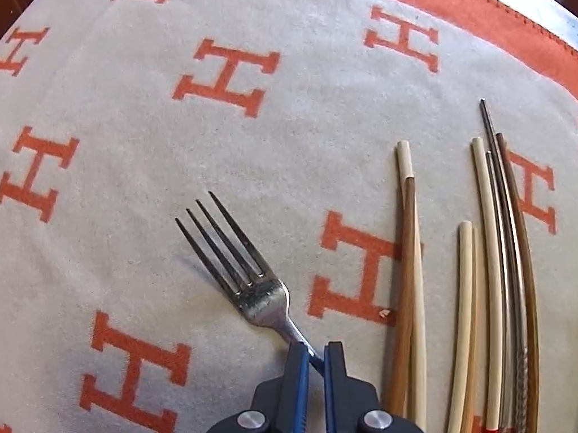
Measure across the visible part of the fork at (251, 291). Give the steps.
Actual size ≈ 2.1 cm
Opposite edges: (234, 306), (275, 274)
Size in pixels = sqrt((275 - 234)^2 + (306 - 274)^2) = 52 px
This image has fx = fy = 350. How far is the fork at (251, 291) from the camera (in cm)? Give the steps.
Distance from the camera = focal length * actual size / size in pixels = 350 * 2.1 / 52 = 14.1 cm
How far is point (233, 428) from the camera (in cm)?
7.6
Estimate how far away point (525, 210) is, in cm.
16.7
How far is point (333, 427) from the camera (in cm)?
8.1
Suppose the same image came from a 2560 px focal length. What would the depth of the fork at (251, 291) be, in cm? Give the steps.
Distance from the camera = focal length * actual size / size in pixels = 2560 * 2.1 / 52 = 103.4 cm
